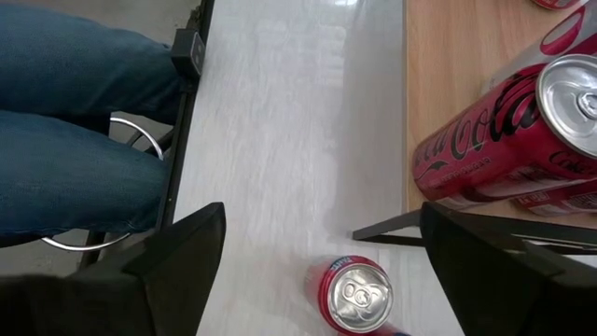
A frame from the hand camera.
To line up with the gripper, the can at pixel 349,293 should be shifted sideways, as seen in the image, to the left.
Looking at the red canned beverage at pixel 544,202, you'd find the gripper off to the left in this shot.
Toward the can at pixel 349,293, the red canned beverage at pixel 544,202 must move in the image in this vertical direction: down.
